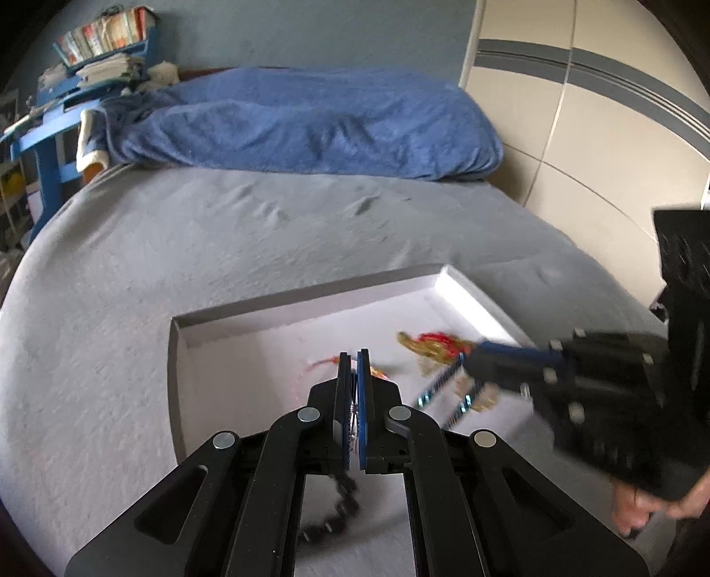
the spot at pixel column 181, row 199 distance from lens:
42.2cm
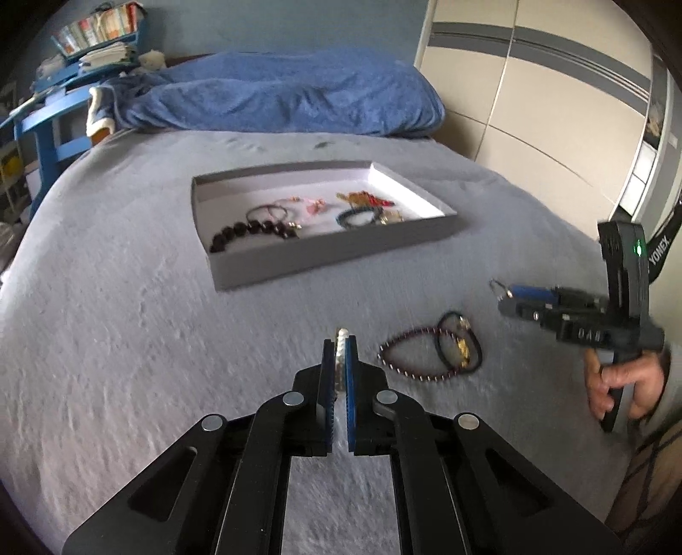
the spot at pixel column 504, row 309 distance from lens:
20.4cm
